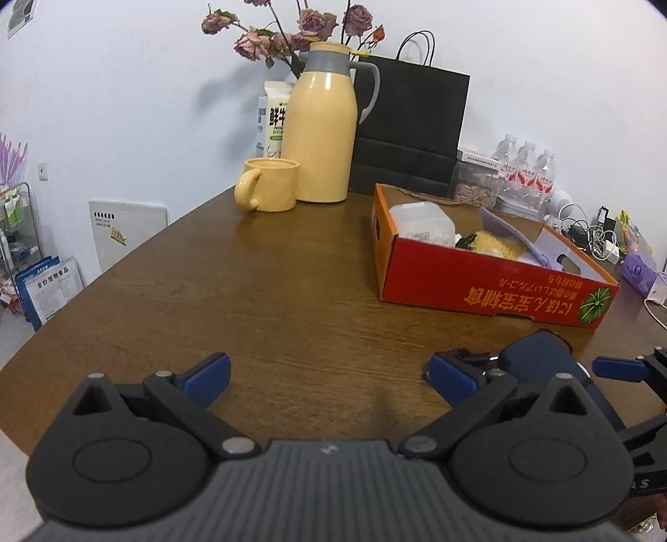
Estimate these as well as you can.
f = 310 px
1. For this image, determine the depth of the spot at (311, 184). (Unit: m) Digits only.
0.549
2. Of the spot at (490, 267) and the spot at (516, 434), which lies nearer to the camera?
spot at (516, 434)
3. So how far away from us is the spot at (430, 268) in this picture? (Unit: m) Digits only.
0.281
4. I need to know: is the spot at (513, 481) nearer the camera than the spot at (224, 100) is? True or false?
True
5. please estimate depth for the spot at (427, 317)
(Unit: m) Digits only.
0.293
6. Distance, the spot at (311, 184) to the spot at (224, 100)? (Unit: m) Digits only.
0.452
